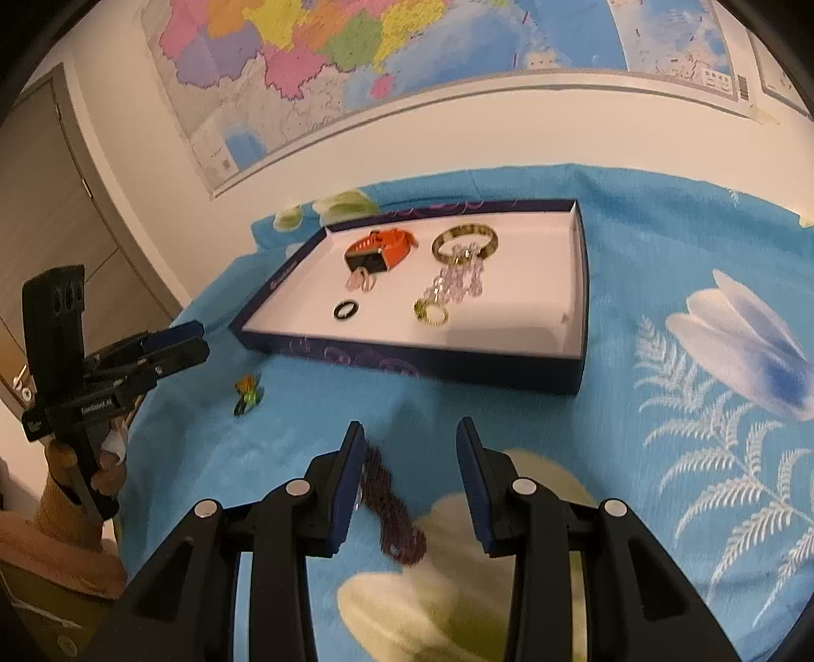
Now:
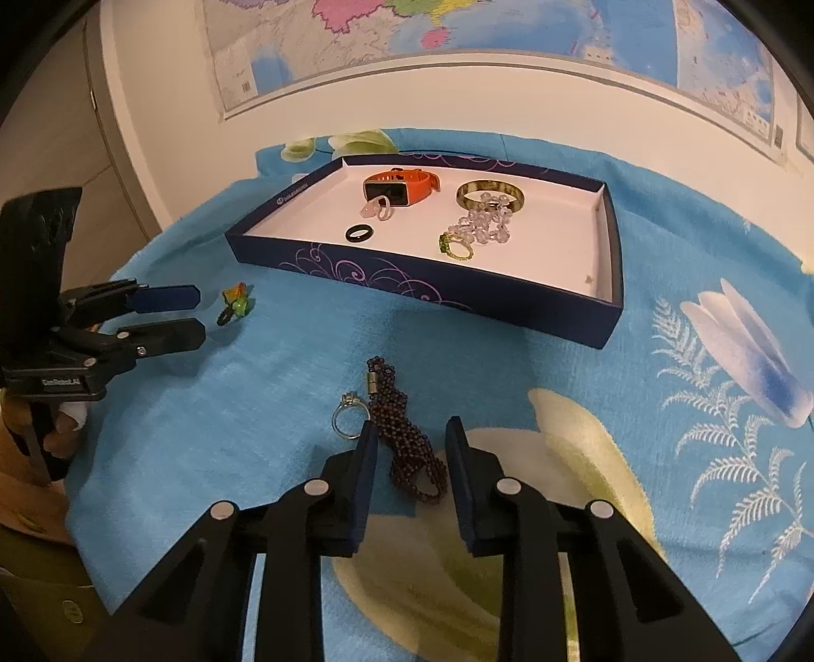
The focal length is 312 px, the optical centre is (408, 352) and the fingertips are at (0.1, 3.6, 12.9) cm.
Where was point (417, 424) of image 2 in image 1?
[400, 497]
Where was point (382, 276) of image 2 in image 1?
[365, 357]
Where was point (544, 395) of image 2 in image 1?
[517, 455]
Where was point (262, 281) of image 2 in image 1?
[267, 369]
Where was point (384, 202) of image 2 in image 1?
[364, 273]
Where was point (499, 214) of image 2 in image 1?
[470, 265]
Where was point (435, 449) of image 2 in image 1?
[416, 518]
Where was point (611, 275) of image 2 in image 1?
[582, 313]
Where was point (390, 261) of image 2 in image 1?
[369, 348]
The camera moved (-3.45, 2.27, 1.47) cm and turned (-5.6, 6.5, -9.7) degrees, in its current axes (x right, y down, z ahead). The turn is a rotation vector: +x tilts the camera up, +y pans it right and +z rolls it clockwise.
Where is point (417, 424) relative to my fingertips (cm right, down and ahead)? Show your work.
Same point in image 1: (400, 497)
Lens distortion: small
Corrected for the turn = (400, 497) rotated by (5.6, -6.5, 9.7) degrees = (344, 457)
Disparity in x = 344 - 417 = -73 px
Pixels from centre = 344 - 408 = -64 px
Depth = (focal length * move right - pixels from centre * move ahead) / disparity = (312 * (-3.45) - (-64) * 1.47) / (-73) = (-1076.4 - (-94.08)) / (-73) = -982.32 / (-73) = 13.5 cm
Right of the camera = (x - centre x) * depth / focal length = (417 - 408) * 13.5 / 312 = 0.4 cm
Down from the camera = (y - centre y) * depth / focal length = (424 - 352) * 13.5 / 312 = 3.1 cm
From the fingertips = (right, down, depth) - fingertips = (0.4, 3.1, 13.5) - (0.1, 3.6, 12.9) = (0.3, -0.5, 0.6) cm
Between the fingers? maybe
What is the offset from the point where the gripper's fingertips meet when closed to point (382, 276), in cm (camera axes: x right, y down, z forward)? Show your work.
Same point in image 1: (365, 357)
Lens distortion: small
Corrected for the turn = (365, 357) rotated by (5.6, -6.5, 9.7) degrees = (330, 316)
Disparity in x = 330 - 382 = -52 px
Pixels from centre = 330 - 408 = -78 px
Depth = (focal length * move right - pixels from centre * move ahead) / disparity = (312 * (-3.45) - (-78) * 1.47) / (-52) = (-1076.4 - (-114.66)) / (-52) = -961.74 / (-52) = 18.5 cm
Right of the camera = (x - centre x) * depth / focal length = (382 - 408) * 18.5 / 312 = -1.5 cm
Down from the camera = (y - centre y) * depth / focal length = (276 - 352) * 18.5 / 312 = -4.5 cm
From the fingertips = (right, down, depth) - fingertips = (-1.5, -4.5, 18.5) - (0.1, 3.6, 12.9) = (-1.6, -8.1, 5.6) cm
Between the fingers? no
